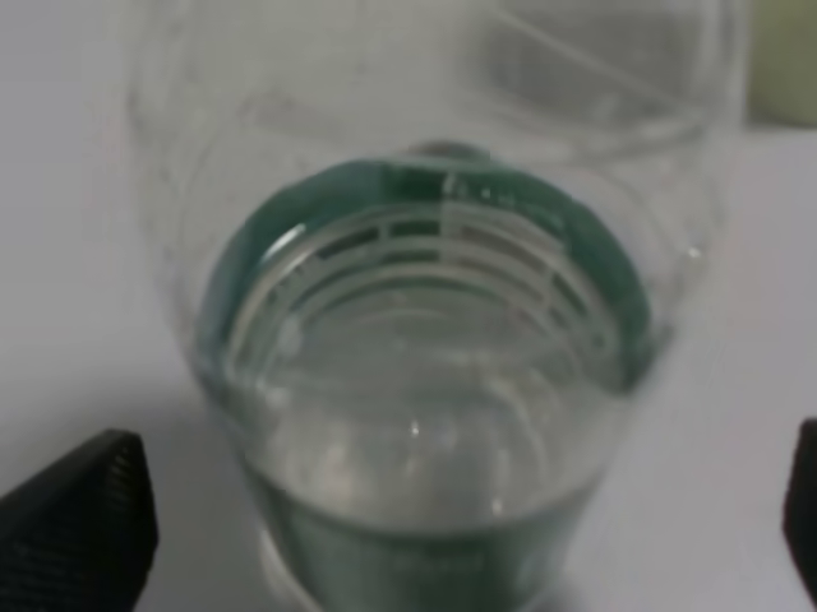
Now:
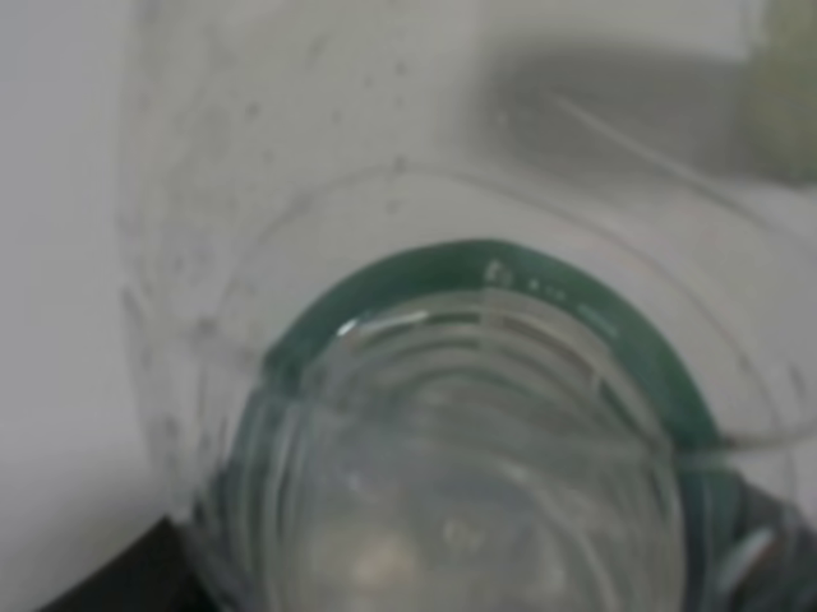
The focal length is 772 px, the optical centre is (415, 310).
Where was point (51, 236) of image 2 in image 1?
[89, 186]
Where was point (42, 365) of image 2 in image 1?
[86, 295]
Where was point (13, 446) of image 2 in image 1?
[63, 362]
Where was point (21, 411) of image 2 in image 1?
[68, 333]
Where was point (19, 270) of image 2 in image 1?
[62, 215]
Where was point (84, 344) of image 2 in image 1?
[122, 279]
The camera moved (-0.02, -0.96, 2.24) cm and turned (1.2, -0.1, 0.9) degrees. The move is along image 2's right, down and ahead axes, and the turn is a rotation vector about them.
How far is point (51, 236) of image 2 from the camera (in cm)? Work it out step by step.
Same point in image 1: (89, 186)
Lens distortion: small
Corrected for the turn = (89, 186) rotated by (-1.2, 0.1, -0.9) degrees = (90, 208)
Shift in x = 90 − 51 = 39 px
Pixels from centre = 90 − 415 = -325 px
Depth = (focal length × move right − pixels from centre × move ahead) / shift = (772 × (-0.02) − (-325) × 2.24) / 39 = (-15.44 − (-728)) / 39 = 712.56 / 39 = 18.3 cm
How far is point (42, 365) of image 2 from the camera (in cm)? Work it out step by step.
Same point in image 1: (86, 295)
Lens distortion: small
Corrected for the turn = (86, 295) rotated by (-1.2, 0.1, -0.9) degrees = (88, 316)
Shift in y = 316 − 365 = -49 px
Pixels from centre = 316 − 310 = 6 px
Depth = (focal length × move down − pixels from centre × move ahead) / shift = (772 × (-0.96) − 6 × 2.24) / (-49) = (-741.12 − 13.44) / (-49) = -754.56 / (-49) = 15.4 cm
